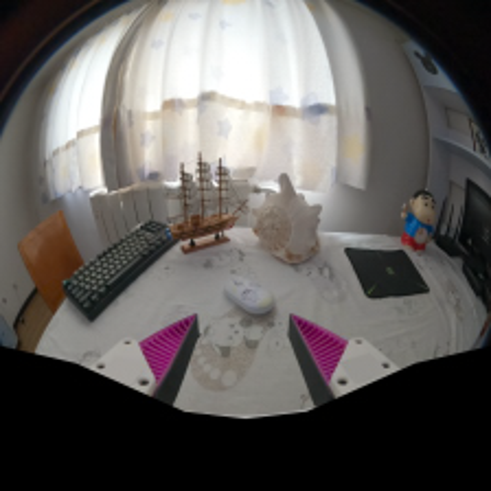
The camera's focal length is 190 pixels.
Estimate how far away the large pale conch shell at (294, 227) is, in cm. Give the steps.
True size ~ 17.4 cm
Opposite edges: (265, 200), (316, 248)
Size in the image = sqrt((316 - 265)**2 + (248 - 200)**2) = 70 px
Depth = focal length * true size / size in the image = 190 * 17.4 / 70 = 47.2 cm
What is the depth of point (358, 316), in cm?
29.4
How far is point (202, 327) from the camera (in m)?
0.284
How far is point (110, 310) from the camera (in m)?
0.284
